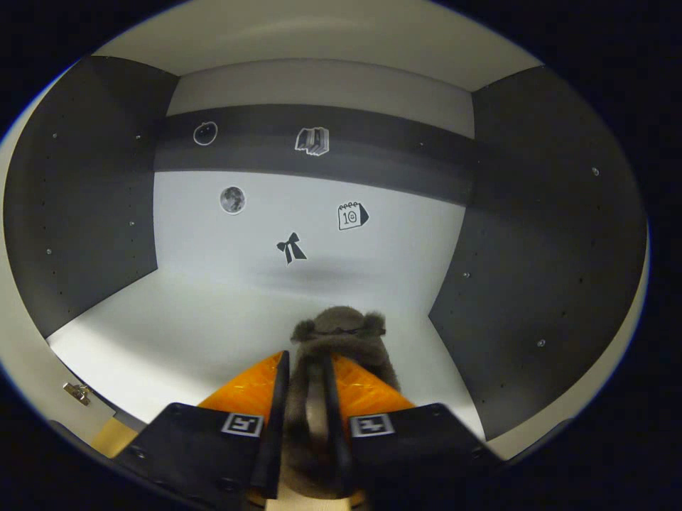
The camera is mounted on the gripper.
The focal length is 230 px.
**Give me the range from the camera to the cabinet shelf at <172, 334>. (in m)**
0.19

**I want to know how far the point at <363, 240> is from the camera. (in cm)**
30

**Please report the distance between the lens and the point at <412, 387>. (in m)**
0.19

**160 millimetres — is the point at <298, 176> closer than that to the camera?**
no

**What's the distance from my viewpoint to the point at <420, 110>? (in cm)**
24

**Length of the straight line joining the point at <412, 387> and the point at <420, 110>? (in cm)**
38

